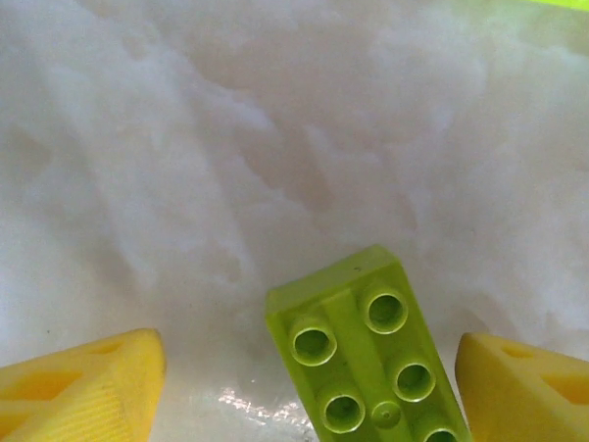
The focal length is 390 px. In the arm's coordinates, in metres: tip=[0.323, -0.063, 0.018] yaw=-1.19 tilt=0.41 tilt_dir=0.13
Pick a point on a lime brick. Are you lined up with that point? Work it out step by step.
Lime brick: at (368, 364)
Where the gripper would land: (310, 350)
Gap right in the picture: about 0.011 m
Gap up in the picture: about 0.003 m
Picture right, in the arm's axes = (cos(yaw), sin(yaw)) = (cos(-1.19), sin(-1.19)) = (0.372, -0.928)
Picture up, in the arm's axes = (-sin(yaw), cos(yaw)) = (0.928, 0.372)
Move = gap right * picture right + gap up * picture up = 0.011 * (0.372, -0.928) + 0.003 * (0.928, 0.372) = (0.007, -0.009) m
New position = tip + move = (0.323, -0.063) + (0.007, -0.009) = (0.330, -0.072) m
Distance to move = sqrt(0.007^2 + (-0.009)^2) = 0.011 m
Lined up (within 0.02 m)? 0.011 < 0.02, so yes
